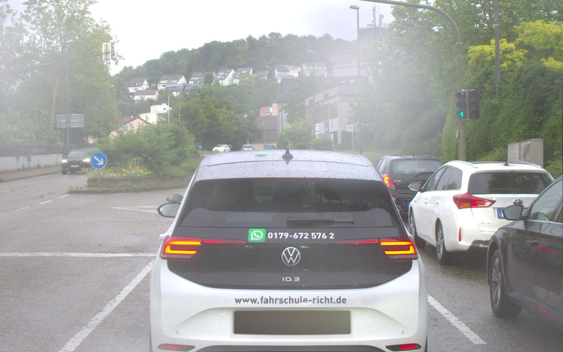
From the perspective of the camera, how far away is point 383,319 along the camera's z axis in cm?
584

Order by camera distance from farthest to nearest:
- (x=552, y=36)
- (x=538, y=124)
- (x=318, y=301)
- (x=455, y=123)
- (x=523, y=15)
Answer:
(x=523, y=15)
(x=552, y=36)
(x=455, y=123)
(x=538, y=124)
(x=318, y=301)

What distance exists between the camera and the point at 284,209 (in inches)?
234

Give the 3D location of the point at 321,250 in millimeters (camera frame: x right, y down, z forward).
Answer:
(248, 453, 5900)

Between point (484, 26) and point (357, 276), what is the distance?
55067mm

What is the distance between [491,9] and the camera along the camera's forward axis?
5420cm

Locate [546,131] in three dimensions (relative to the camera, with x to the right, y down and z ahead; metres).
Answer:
(7.62, -1.16, 28.72)

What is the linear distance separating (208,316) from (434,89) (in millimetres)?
41088

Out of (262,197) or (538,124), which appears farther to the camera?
(538,124)

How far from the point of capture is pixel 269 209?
232 inches

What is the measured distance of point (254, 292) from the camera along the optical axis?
229 inches

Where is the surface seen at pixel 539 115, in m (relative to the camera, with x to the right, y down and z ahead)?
(7.47, -1.63, 28.91)

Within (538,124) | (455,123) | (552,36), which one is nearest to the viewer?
(538,124)

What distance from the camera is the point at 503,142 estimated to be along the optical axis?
3145 centimetres

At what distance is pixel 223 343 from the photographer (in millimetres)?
5802

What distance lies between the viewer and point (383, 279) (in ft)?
19.3

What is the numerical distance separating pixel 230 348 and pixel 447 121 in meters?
37.5

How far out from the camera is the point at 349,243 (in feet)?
19.3

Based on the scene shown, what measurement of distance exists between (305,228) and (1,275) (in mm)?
7681

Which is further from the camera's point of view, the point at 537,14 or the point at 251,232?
the point at 537,14

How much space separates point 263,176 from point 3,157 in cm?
5549

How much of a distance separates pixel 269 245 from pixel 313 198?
38cm

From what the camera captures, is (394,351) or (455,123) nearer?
(394,351)
